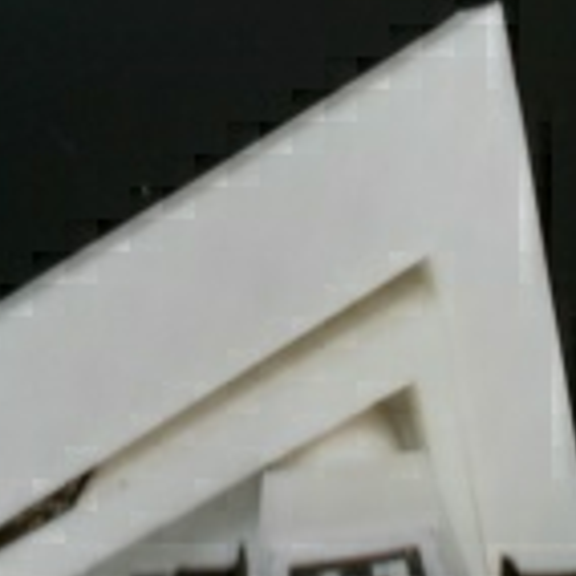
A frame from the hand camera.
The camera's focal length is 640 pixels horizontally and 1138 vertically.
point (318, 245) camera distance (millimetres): 118
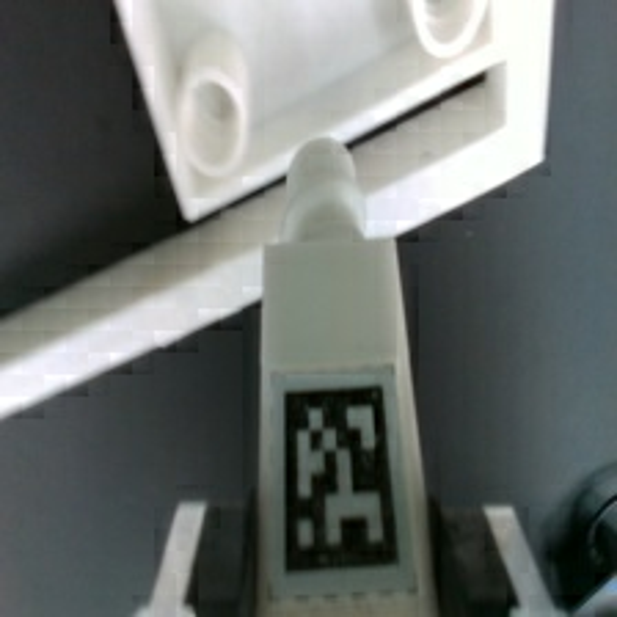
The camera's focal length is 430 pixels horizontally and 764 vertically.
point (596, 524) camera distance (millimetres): 435
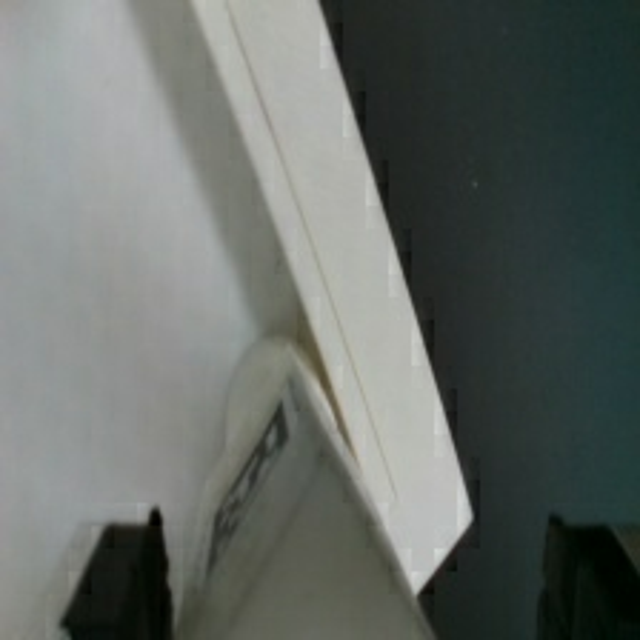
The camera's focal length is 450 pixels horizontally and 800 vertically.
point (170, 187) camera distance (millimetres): 139
